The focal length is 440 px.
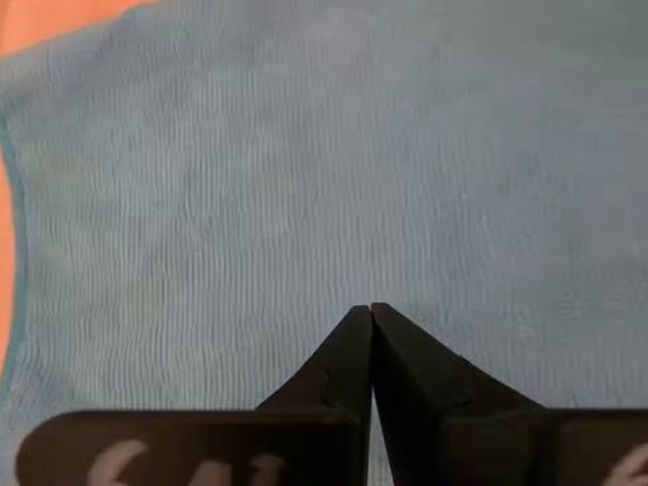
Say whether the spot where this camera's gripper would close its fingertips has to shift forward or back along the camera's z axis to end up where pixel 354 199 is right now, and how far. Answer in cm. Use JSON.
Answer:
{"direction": "forward", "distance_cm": 3.1}

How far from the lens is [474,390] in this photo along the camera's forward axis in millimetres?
62

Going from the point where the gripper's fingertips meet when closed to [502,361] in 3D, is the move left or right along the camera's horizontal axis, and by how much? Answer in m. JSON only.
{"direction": "right", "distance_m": 0.040}

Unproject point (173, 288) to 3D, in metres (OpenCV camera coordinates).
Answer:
(-0.051, 0.015, 0.149)

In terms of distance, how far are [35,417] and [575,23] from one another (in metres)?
0.222

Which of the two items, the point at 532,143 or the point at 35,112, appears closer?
the point at 532,143

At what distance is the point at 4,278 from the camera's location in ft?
0.571

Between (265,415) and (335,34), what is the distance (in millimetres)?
147

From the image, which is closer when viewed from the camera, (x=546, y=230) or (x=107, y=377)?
(x=546, y=230)

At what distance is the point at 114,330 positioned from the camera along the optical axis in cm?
15.1

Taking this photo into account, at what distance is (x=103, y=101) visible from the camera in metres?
0.168

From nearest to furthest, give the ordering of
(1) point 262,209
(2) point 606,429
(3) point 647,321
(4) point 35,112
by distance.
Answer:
(2) point 606,429 < (3) point 647,321 < (1) point 262,209 < (4) point 35,112

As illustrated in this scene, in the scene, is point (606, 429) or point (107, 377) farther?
point (107, 377)

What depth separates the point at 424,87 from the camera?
14.1 cm

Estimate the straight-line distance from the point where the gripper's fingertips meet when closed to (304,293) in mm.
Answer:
34

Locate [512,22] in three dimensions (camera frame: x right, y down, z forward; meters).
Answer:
(0.060, -0.070, 0.137)

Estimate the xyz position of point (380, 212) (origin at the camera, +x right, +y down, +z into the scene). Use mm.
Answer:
(18, -10, 138)

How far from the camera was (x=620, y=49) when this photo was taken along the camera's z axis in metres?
0.128

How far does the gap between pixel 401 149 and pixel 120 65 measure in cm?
11.4

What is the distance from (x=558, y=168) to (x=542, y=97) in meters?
0.023

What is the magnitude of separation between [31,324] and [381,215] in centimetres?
13.6

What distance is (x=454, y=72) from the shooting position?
14.0 cm

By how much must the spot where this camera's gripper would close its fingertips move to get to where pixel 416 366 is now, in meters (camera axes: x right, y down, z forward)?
(0.004, 0.000, -0.038)

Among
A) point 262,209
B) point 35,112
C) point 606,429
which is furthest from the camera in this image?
point 35,112

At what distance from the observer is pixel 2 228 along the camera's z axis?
0.179m

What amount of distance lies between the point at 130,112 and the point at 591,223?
6.34 inches

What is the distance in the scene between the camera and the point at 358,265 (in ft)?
0.446
